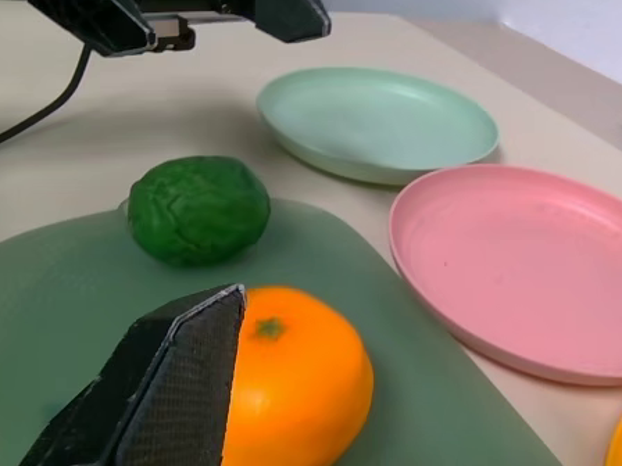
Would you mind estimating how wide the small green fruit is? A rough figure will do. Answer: Close to 69 millimetres.
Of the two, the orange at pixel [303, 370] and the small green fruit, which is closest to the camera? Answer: Pretty sure it's the orange.
